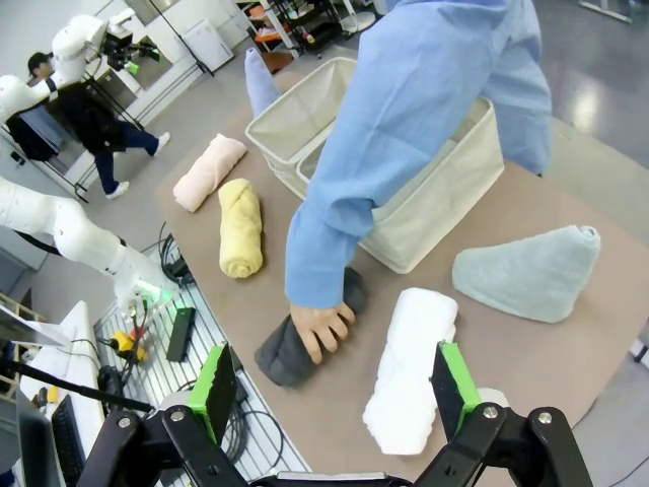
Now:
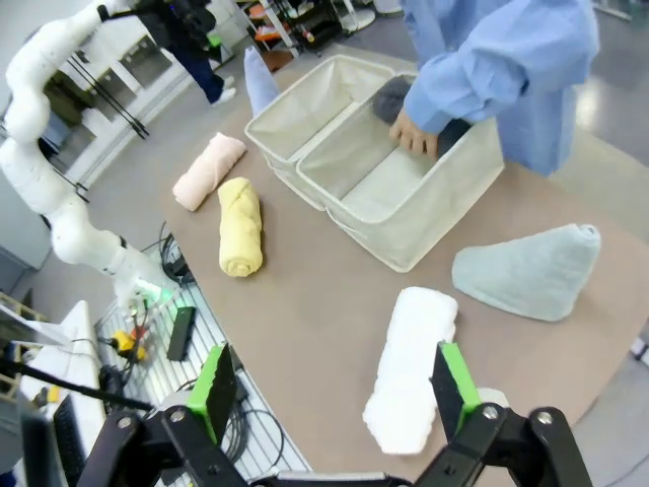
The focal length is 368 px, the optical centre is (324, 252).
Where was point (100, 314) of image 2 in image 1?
[100, 314]
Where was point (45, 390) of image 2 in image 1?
[44, 390]
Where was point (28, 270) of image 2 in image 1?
[27, 270]
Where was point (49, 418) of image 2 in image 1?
[48, 418]
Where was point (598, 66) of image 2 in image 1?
[598, 68]
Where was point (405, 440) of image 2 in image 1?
[405, 441]
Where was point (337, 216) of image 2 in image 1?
hidden
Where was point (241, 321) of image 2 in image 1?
[241, 322]
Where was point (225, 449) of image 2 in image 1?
[225, 450]
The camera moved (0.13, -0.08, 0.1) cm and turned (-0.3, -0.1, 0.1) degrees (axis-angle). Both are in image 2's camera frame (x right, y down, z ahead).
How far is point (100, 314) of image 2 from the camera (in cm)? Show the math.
Same point in image 1: (100, 314)
Lens distortion: too large to triangulate
Estimated depth ~ 248.7 cm
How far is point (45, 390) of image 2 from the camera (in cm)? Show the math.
Same point in image 1: (44, 390)
Lens distortion: too large to triangulate
Estimated depth ~ 96.7 cm
